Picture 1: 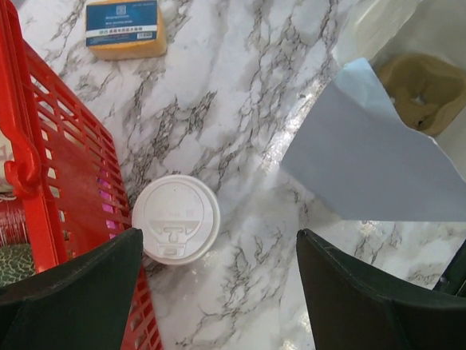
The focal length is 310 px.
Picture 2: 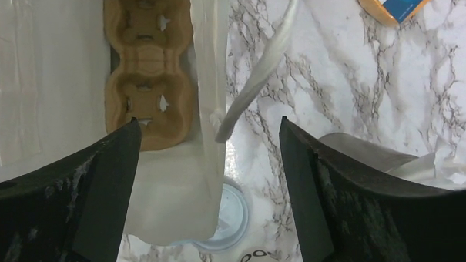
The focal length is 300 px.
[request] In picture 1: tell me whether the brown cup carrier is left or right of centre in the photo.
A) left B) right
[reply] B
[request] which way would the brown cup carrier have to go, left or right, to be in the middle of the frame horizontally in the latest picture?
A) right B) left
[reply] A
